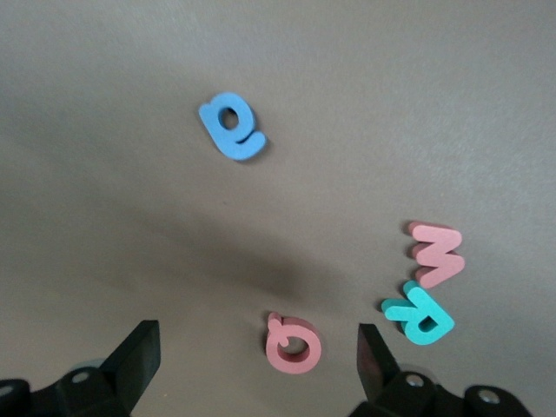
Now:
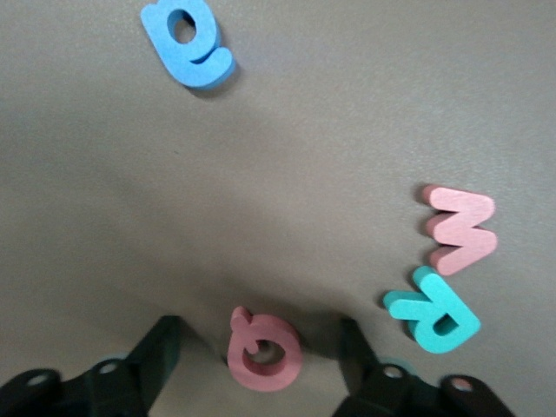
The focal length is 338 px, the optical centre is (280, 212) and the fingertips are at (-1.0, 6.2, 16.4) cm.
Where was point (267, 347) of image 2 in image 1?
[295, 341]
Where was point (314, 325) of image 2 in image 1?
[329, 323]
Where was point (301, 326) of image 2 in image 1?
[319, 324]
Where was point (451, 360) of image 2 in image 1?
[433, 349]
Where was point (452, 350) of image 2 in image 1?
[433, 342]
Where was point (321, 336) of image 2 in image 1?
[335, 333]
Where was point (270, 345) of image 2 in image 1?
[297, 340]
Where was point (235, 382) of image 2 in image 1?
[272, 366]
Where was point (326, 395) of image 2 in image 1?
[340, 376]
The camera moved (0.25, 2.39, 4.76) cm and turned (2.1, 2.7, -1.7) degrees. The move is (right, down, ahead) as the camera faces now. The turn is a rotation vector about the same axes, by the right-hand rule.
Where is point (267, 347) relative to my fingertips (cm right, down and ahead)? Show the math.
Same point in image 1: (295, 341)
Lens distortion: small
Corrected for the turn = (295, 341) rotated by (-2.1, -2.7, 1.7) degrees = (275, 355)
Shift in x = 275 − 267 = 8 px, too small to triangulate
Estimated depth ≈ 14.7 cm
Right of the camera = (x − centre x) × depth / focal length = (267 − 280) × 14.7 / 338 = -0.6 cm
Down from the camera = (y − centre y) × depth / focal length = (347 − 212) × 14.7 / 338 = 5.9 cm
From the fingertips = (right, down, depth) − fingertips = (-0.6, 5.9, 14.7) − (-1.0, 6.2, 16.4) = (0.4, -0.3, -1.7) cm
Would the fingertips close on that exact spot? yes
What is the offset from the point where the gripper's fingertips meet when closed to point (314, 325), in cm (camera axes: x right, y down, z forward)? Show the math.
Same point in image 1: (329, 323)
Lens distortion: small, but the shift is too small to rely on once the turn is undone
Estimated depth ≈ 14.4 cm
Right of the camera = (x − centre x) × depth / focal length = (314 − 280) × 14.4 / 338 = 1.4 cm
Down from the camera = (y − centre y) × depth / focal length = (325 − 212) × 14.4 / 338 = 4.8 cm
From the fingertips = (right, down, depth) − fingertips = (1.4, 4.8, 14.4) − (-1.0, 6.2, 16.4) = (2.4, -1.4, -2.0) cm
Would the fingertips close on that exact spot? maybe
